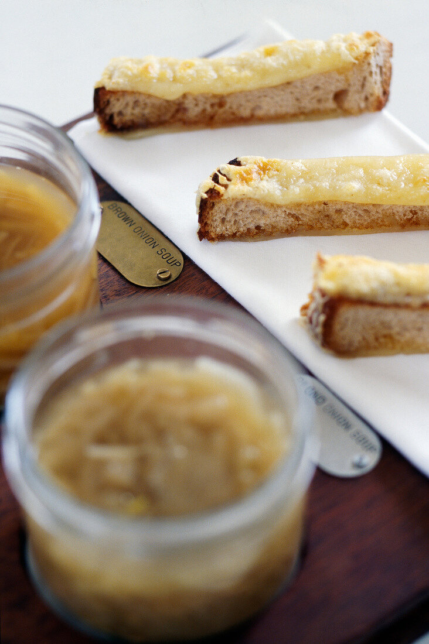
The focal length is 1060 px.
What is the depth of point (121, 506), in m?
0.235
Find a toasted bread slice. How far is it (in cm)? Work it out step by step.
Pixel: (248, 85)
Edges: (94, 101), (390, 70)
Size in pixels = √((390 - 94)² + (101 - 70)²) = 298 px
True size ≈ 9.7 cm
Distance from the camera = focal length · true size / size in pixels = 1060 · 9.7 / 298 = 34.5 cm
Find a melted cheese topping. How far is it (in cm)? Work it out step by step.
Pixel: (235, 68)
Edges: (95, 85), (378, 39)
Size in pixels = √((378 - 95)² + (85 - 39)²) = 287 px
True size ≈ 9.3 cm
Distance from the camera = focal length · true size / size in pixels = 1060 · 9.3 / 287 = 34.3 cm
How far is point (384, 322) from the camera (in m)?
0.290
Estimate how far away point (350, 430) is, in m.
0.284
